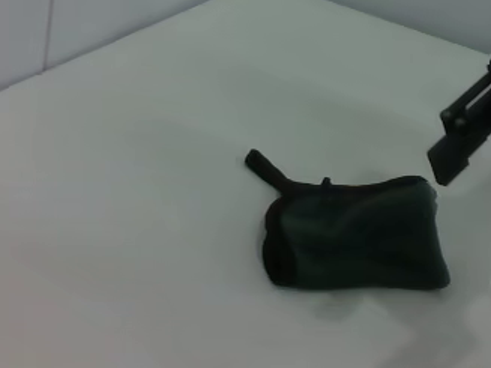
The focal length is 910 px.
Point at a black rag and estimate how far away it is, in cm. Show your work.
Position in the image: (356, 235)
Edges: (265, 220), (434, 220)
Size in pixels = 434 - 265 = 169 px
Physical size ≈ 10.1 cm
Distance = focal length × physical size / size in pixels = 910 × 10.1 / 169 = 54.4 cm
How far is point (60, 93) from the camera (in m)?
0.652
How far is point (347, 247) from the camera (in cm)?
53.2
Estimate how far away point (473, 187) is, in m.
0.668
